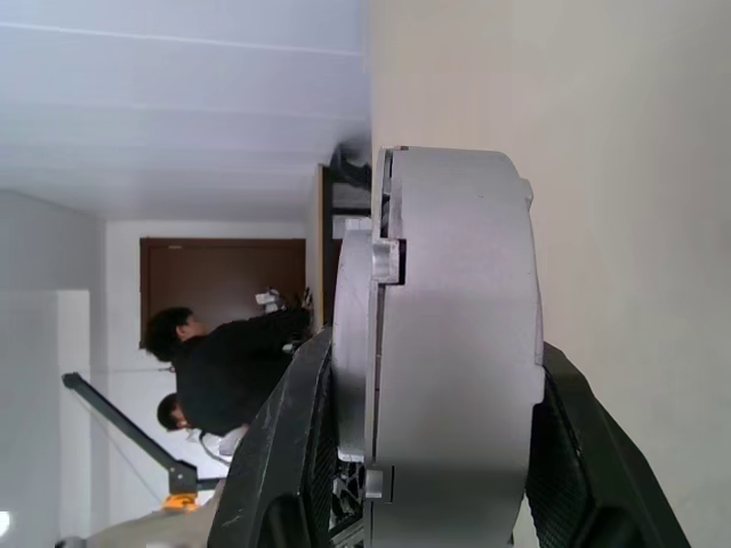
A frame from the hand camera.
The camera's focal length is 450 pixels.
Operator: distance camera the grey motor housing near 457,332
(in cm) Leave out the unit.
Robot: 6.9
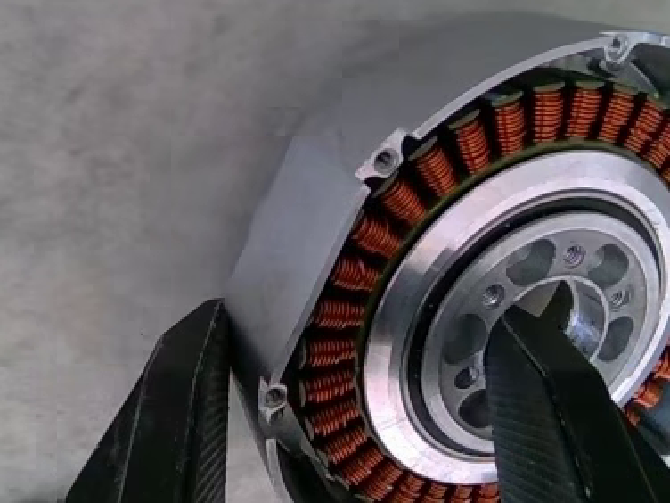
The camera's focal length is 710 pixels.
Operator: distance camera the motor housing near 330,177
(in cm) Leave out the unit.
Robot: 8.7
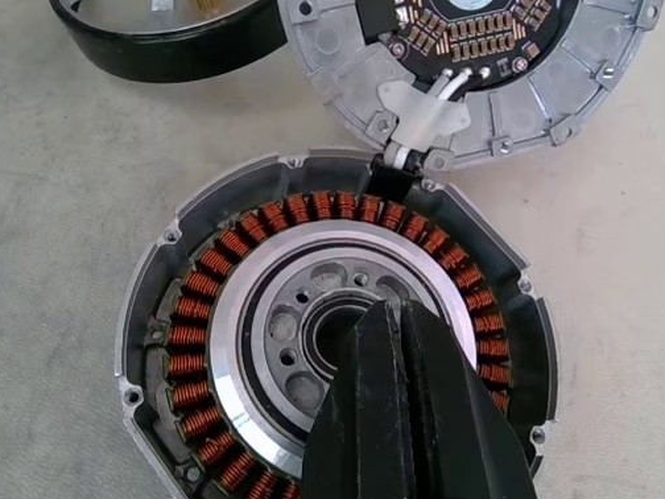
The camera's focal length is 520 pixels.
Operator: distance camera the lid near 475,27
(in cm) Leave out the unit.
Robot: 12.5
